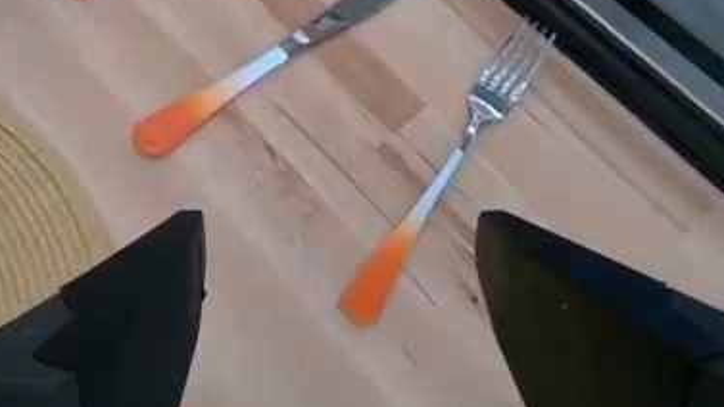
Making a two-panel strip of the knife seen at <164, 131> and the fork seen at <500, 85> arranged as they are in the photo, which panel goes on the left, the fork seen at <500, 85> or the knife seen at <164, 131>? Answer: the knife
To centre the knife seen at <164, 131>, which direction would be counterproductive to pan, right or left? Answer: right
